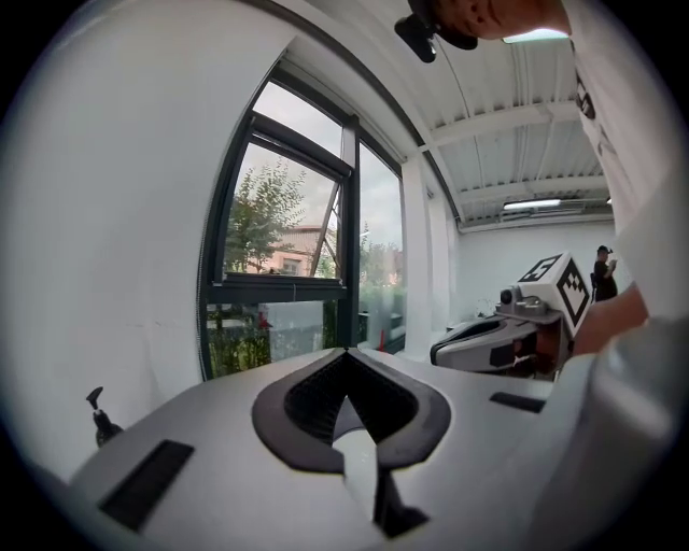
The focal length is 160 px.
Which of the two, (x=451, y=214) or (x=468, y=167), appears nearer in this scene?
(x=468, y=167)

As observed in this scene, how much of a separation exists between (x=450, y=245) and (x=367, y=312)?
2.354 m

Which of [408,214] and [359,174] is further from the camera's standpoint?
[408,214]

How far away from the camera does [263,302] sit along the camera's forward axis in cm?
62.7

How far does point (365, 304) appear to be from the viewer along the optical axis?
1.342 meters

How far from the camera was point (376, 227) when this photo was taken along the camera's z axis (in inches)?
58.75

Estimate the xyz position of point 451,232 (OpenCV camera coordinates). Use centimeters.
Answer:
(205.9, -74.6, 279.9)

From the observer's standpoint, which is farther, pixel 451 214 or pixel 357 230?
pixel 451 214

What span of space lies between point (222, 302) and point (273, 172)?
68.2 cm

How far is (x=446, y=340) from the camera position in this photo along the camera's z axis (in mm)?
134

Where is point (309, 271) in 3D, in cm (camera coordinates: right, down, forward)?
(-19.9, 0.3, 87.8)

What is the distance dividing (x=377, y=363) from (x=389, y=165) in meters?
2.007

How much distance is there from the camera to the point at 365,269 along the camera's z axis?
1.346 m

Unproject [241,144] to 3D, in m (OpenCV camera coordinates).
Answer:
(-0.459, -0.559, 0.534)

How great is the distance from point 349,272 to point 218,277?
0.680 m

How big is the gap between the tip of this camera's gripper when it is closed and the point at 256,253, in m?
0.714

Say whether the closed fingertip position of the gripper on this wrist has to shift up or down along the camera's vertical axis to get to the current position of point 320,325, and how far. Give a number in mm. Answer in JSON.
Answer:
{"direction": "down", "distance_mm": 297}

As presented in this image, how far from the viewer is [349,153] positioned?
1072mm

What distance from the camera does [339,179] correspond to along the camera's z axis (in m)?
1.026

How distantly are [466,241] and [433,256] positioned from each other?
2.214 meters

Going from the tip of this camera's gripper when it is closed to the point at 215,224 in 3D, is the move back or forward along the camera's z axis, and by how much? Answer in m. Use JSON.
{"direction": "forward", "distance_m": 0.382}

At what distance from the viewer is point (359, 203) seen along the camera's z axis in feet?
3.343

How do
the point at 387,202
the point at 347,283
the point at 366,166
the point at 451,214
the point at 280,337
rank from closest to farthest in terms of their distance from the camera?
the point at 280,337, the point at 347,283, the point at 366,166, the point at 387,202, the point at 451,214

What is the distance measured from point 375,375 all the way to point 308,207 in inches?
37.68

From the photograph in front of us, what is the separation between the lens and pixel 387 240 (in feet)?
5.360

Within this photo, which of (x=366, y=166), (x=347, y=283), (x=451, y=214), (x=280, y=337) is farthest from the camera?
(x=451, y=214)

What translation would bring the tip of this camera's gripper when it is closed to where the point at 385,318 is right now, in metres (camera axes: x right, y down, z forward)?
(0.402, 0.427, 1.490)
